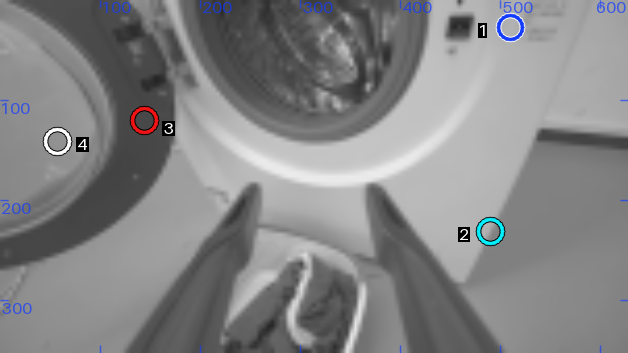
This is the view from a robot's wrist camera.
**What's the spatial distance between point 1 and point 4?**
21.7in.

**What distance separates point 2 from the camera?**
15.8in.

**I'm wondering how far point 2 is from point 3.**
22.3in.

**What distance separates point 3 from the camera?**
16.3in.

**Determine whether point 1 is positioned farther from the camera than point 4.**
No.

